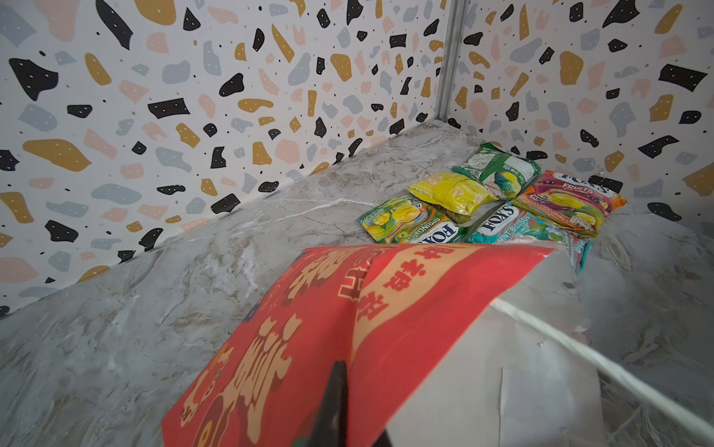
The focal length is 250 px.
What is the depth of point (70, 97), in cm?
34.4
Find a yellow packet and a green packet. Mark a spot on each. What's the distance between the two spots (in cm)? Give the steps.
Yellow packet: at (447, 188), depth ≈ 45.5 cm
Green packet: at (405, 221), depth ≈ 44.2 cm
Gap across the image ≈ 9.7 cm
Depth gap = 45.5 - 44.2 = 1.3 cm
Distance = √(gap across the image² + depth gap²) = √(9.7² + 1.3²) = 9.8 cm
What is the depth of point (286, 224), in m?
0.49
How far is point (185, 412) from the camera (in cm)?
18.8
